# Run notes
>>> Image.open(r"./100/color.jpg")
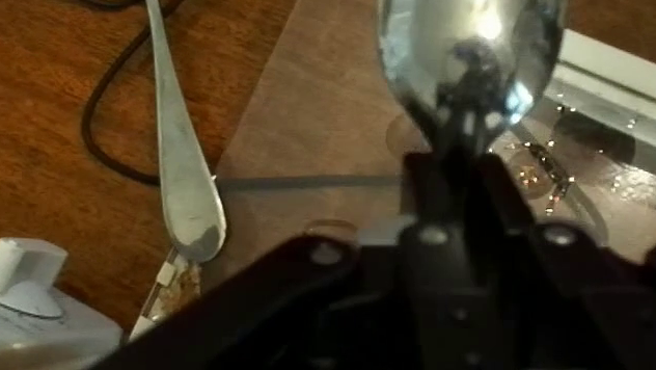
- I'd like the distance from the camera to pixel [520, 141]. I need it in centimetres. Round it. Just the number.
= 31
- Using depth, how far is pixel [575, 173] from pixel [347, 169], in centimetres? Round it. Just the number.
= 9
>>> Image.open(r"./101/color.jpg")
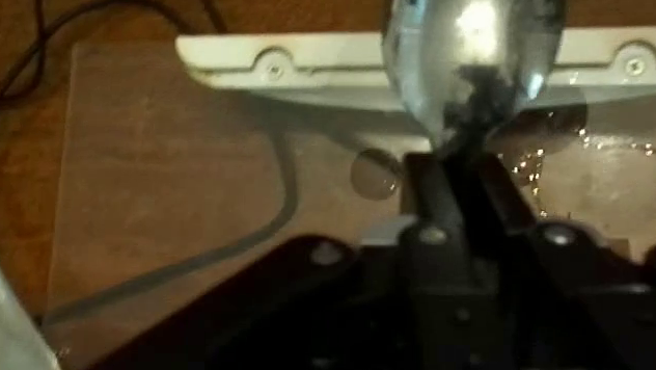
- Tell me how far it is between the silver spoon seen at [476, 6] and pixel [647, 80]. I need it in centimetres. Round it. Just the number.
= 12
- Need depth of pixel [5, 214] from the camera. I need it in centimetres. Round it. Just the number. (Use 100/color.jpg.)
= 33
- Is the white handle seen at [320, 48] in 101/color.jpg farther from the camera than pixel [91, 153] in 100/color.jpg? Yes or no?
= no
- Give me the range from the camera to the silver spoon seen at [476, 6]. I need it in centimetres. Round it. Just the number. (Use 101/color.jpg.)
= 15
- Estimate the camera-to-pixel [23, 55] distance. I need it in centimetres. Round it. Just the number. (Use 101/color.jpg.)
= 31
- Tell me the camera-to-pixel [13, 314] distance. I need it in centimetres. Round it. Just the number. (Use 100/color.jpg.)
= 24
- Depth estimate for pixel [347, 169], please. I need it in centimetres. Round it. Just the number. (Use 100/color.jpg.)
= 32
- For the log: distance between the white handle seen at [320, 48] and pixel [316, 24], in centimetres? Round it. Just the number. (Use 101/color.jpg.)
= 5
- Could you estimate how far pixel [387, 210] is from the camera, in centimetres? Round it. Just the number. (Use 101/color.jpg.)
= 29
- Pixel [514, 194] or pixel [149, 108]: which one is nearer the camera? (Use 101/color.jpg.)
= pixel [514, 194]
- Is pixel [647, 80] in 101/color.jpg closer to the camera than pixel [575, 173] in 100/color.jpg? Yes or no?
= yes
